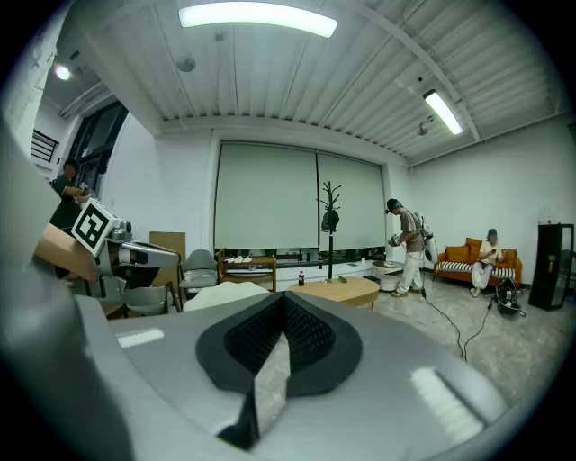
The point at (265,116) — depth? roughly 187 cm
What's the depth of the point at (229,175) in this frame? roughly 206 cm
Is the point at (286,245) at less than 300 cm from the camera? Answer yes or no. yes
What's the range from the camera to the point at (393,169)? roughly 257 cm
